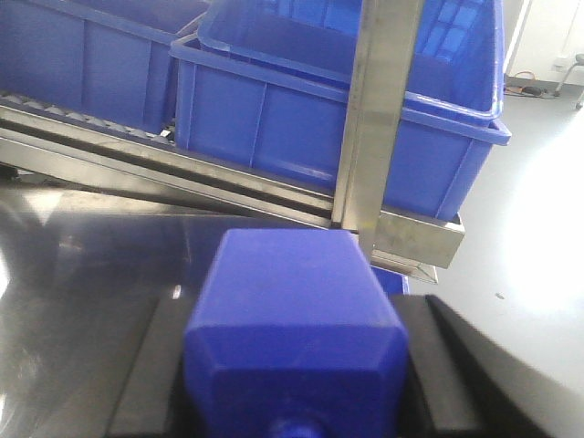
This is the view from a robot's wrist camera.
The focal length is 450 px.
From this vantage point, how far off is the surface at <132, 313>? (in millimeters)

438

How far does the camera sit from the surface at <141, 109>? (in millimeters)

708

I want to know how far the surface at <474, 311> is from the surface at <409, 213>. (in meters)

0.978

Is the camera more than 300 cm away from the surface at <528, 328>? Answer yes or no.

No.

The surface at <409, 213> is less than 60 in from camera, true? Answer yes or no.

Yes.

